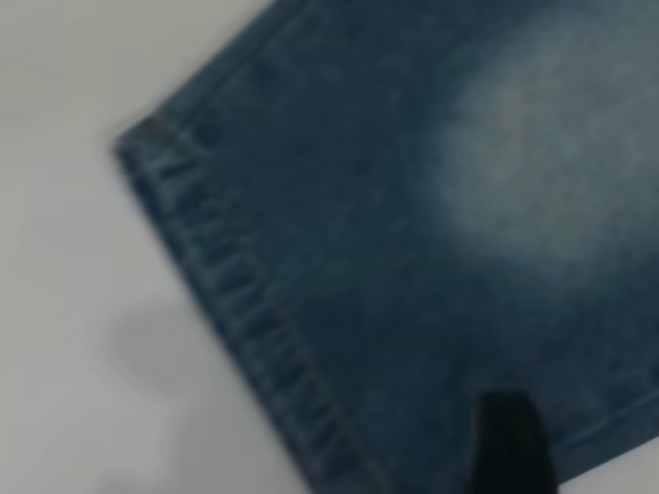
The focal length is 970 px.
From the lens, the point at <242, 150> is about 0.334 m away.
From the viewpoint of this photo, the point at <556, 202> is 0.338 m away.
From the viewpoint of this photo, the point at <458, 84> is 0.336 m away.
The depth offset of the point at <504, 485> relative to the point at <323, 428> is -0.234 m.
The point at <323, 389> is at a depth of 0.334 m.
